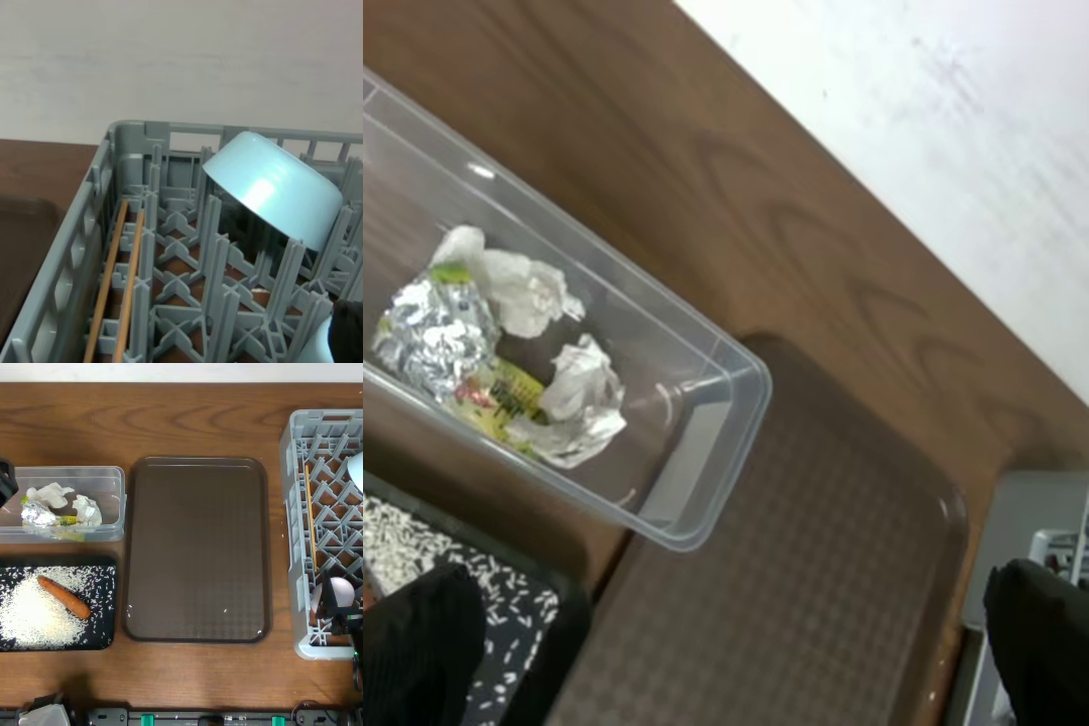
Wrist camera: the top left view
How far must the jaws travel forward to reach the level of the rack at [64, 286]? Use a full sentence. Along the gripper's pointing direction, the rack at [64, 286] lies ahead of the fingertips by 0.112 metres.
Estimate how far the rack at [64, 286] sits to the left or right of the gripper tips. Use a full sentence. Relative to the jaws, the side-to-side position of the rack at [64, 286] is 0.051 metres left.
